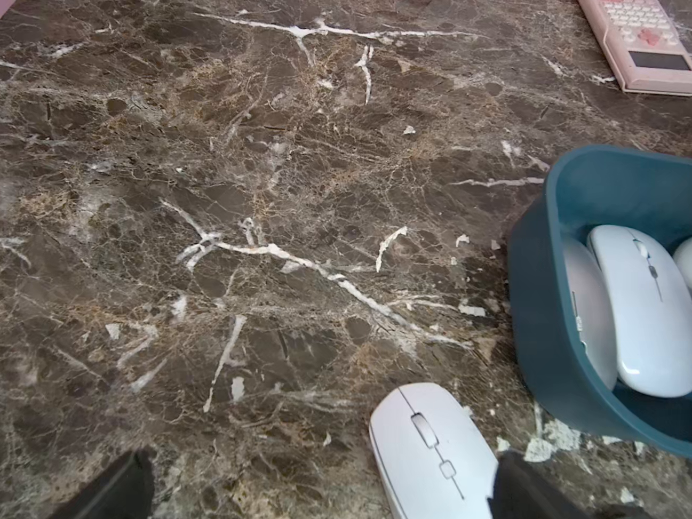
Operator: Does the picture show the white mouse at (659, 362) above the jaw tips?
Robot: yes
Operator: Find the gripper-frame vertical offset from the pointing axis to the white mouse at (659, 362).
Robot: 5.2 centimeters down
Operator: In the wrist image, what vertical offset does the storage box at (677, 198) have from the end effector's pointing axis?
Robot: 1.8 centimeters up
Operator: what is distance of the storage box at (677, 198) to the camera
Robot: around 24.2 centimeters
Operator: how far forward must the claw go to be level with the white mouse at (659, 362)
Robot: around 9.9 centimeters
